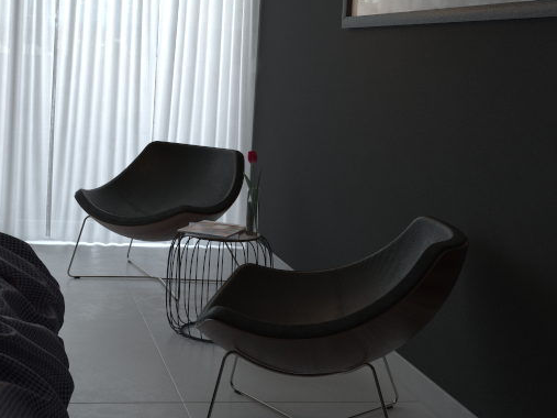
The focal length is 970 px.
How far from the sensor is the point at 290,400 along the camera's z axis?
347 cm

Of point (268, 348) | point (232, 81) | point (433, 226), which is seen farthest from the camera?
point (232, 81)

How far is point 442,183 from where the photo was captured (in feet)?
11.3

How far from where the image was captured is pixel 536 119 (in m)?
2.85

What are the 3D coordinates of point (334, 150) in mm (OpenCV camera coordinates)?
(256, -273, 4532)

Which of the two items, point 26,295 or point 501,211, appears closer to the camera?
point 26,295

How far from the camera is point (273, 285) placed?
3.42 meters

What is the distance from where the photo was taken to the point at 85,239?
19.2ft

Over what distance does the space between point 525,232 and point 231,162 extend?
2.45 m

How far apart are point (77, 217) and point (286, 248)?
1356 millimetres

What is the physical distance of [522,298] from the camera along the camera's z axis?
9.61 ft

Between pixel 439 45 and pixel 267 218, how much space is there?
2.35 m

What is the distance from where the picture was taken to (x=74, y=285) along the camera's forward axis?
15.8ft

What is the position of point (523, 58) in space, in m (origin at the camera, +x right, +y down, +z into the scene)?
(0.72, -0.44, 2.92)

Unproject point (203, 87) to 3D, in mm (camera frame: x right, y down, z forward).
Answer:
(-453, -738, 5870)

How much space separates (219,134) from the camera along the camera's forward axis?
5.98 m

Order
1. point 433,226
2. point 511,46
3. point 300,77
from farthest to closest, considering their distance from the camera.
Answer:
point 300,77 → point 433,226 → point 511,46

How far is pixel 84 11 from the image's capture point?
5606mm

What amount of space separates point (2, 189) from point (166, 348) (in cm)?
221

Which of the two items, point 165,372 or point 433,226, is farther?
point 165,372

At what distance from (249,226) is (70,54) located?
6.81 feet

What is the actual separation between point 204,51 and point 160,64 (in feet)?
0.92

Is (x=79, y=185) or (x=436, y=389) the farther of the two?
(x=79, y=185)
